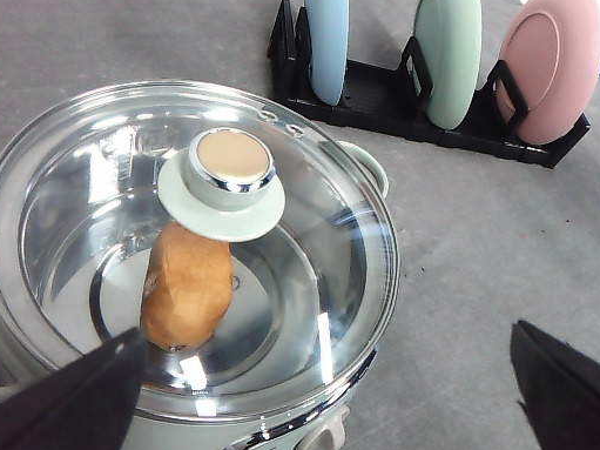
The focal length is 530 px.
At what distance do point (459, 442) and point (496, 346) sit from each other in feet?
0.364

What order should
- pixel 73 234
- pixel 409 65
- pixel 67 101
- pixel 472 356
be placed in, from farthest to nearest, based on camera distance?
pixel 409 65 → pixel 472 356 → pixel 73 234 → pixel 67 101

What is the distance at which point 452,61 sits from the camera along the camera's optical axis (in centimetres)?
58.6

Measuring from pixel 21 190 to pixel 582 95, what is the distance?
22.76 inches

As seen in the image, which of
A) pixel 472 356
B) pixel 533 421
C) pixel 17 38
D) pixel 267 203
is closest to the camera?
pixel 533 421

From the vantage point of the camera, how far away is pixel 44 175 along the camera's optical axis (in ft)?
1.093

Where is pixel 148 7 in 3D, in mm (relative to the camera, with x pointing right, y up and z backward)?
(-190, 274, -682)

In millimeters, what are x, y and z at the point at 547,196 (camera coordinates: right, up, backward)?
(328, 37, -687)

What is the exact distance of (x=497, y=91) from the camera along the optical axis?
0.715 m

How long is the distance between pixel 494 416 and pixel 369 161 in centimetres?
24.9

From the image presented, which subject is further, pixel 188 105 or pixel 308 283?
pixel 308 283

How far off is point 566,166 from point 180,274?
62.1cm

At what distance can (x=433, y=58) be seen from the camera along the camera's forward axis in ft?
2.061

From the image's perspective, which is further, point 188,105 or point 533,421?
point 188,105

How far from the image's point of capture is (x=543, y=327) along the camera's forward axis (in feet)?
1.779

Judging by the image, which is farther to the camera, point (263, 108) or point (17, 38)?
point (17, 38)

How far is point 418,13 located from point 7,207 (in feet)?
1.808

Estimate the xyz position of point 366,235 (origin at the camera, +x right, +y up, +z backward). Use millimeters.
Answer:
(47, -7, -374)

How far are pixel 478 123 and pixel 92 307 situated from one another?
54.1cm

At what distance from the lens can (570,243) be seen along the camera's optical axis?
2.097 ft

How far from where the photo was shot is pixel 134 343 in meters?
0.118

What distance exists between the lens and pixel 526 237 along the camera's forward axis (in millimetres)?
623

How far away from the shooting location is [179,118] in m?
0.393
